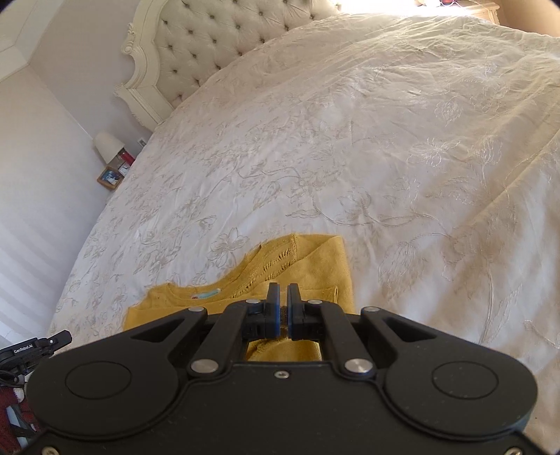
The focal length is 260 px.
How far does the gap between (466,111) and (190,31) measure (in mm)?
1537

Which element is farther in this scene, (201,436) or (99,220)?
(99,220)

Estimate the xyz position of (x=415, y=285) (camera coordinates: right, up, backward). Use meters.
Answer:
(0.122, -0.050, -0.216)

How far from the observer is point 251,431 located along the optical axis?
0.124 ft

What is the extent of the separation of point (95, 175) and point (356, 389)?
2262 mm

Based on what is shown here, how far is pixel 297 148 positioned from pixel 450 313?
15.17 inches

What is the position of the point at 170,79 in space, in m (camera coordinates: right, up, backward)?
(-0.725, 0.969, -1.347)

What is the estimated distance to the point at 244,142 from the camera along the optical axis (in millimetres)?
631

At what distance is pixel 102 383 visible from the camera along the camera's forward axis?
0.137ft

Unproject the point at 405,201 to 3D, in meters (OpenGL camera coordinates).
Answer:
(0.138, 0.033, -0.272)

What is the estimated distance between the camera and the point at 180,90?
4.634ft

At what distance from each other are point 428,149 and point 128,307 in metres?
0.591

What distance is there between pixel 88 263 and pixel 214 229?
696 millimetres

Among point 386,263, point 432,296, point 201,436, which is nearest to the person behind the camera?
point 201,436

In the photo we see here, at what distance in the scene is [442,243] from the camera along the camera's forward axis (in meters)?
0.219

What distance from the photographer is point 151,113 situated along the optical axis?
1524mm

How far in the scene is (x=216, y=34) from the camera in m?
1.158

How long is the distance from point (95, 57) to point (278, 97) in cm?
161.6

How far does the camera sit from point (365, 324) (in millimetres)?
85

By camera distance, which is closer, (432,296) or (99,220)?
(432,296)

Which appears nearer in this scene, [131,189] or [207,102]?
[131,189]

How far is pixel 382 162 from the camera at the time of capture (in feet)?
1.075

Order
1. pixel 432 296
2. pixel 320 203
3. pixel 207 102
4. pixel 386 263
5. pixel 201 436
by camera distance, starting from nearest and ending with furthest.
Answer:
pixel 201 436 → pixel 432 296 → pixel 386 263 → pixel 320 203 → pixel 207 102
